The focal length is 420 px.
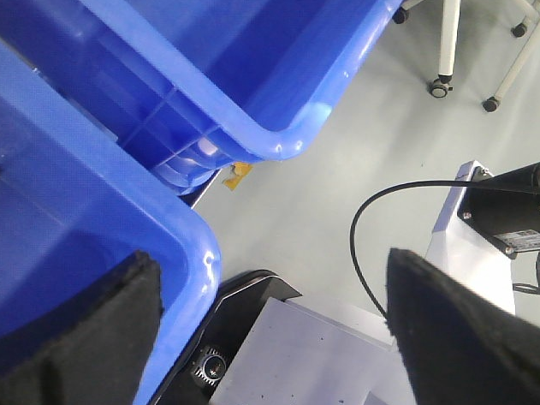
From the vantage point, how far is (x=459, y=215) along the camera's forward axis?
48.4 cm

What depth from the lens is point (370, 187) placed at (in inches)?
55.19

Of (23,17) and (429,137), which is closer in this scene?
(23,17)

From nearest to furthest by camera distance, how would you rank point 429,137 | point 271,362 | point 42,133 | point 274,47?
point 42,133, point 274,47, point 271,362, point 429,137

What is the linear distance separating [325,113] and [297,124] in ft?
0.070

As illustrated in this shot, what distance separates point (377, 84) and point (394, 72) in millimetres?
109

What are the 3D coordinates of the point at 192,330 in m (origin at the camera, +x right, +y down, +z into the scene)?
(-0.032, 0.053, 0.178)

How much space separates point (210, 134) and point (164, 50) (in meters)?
0.050

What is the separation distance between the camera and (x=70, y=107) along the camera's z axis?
0.168 metres

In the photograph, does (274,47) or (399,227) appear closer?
(274,47)

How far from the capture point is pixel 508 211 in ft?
1.451

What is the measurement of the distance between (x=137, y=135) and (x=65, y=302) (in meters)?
0.214

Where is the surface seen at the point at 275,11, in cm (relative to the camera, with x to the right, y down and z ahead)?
(0.5, -19.1, 41.7)

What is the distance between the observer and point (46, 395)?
6.7cm

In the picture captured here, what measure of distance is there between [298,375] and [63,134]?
2.269 ft

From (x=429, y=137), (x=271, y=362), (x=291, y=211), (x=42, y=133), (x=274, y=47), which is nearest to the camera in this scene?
(x=42, y=133)

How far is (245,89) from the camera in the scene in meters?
0.386

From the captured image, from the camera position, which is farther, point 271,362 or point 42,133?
point 271,362

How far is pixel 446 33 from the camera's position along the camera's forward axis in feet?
4.698

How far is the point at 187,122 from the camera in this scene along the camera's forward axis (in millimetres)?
223

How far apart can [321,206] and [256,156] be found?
1095mm

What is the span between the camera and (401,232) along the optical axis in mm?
1422

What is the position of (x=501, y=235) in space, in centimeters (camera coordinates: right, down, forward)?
(25.9, 3.6, 47.7)
